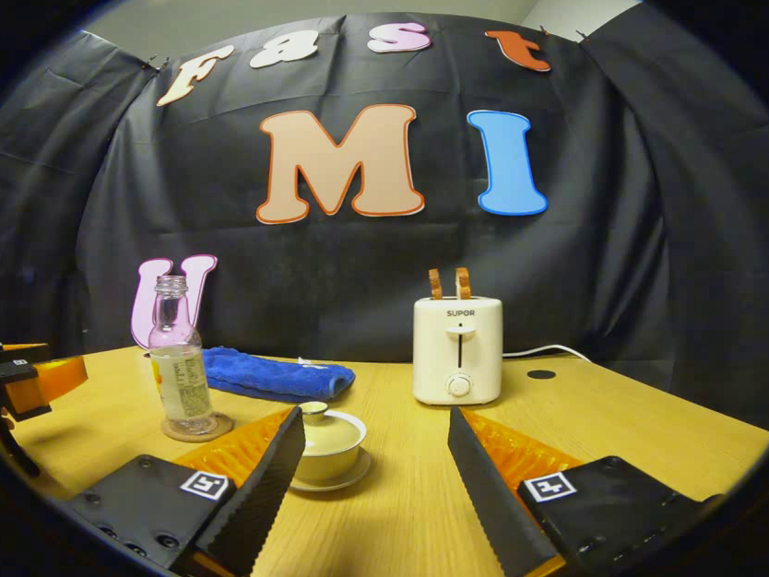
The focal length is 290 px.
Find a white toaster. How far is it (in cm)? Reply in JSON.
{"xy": [455, 323], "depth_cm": 42.0}
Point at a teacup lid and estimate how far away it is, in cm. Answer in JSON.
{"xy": [333, 433], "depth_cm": 20.7}
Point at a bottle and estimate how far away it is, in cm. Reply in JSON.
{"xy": [173, 341], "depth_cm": 26.0}
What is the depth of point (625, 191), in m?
0.573
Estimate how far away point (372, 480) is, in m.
0.217
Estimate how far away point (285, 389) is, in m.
0.405
